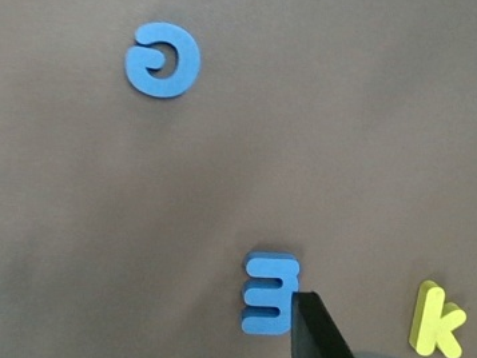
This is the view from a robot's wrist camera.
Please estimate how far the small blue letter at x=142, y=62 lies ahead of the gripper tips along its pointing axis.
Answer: ~6.3 cm
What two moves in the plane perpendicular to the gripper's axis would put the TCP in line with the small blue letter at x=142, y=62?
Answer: 0.2 cm to the left, 7.5 cm up
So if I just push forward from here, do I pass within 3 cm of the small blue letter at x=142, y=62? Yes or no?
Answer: No
